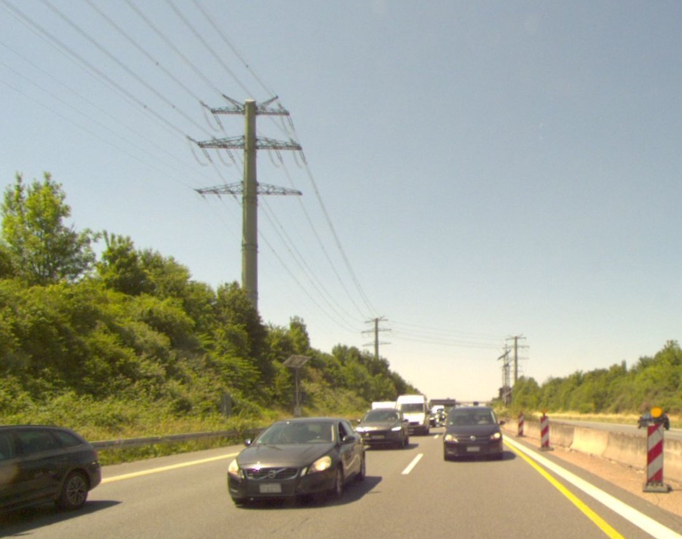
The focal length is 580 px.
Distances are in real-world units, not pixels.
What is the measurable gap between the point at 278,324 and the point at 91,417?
4283 cm

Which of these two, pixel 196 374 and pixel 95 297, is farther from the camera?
pixel 95 297

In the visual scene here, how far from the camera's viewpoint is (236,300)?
194 ft

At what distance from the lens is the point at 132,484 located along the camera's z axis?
49.5 feet

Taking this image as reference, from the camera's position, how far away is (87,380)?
1196 inches

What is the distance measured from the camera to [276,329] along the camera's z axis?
6745 cm

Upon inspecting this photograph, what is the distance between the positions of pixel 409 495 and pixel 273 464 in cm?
280

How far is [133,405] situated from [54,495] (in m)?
21.2

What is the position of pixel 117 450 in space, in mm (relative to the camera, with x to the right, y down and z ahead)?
(-7586, 6445, 21758)

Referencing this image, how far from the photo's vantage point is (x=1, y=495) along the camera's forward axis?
888 centimetres

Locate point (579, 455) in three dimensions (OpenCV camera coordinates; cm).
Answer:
(773, 585, 1710)

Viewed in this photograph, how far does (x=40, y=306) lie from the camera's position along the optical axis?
2953cm

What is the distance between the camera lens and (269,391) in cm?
5373

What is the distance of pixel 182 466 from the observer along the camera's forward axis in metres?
19.4

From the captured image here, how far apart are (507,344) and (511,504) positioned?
1692 inches

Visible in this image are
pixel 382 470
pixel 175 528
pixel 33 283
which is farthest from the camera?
pixel 33 283

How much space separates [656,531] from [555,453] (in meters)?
12.2

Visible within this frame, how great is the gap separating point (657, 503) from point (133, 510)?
9.17 m

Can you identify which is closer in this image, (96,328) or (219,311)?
(96,328)

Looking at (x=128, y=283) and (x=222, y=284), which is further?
(x=222, y=284)

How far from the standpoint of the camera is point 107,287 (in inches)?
1905

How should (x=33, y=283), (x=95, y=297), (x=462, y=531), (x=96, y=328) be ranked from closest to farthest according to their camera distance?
(x=462, y=531), (x=96, y=328), (x=33, y=283), (x=95, y=297)

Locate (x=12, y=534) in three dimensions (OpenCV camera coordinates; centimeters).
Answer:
(-470, 392, 916)
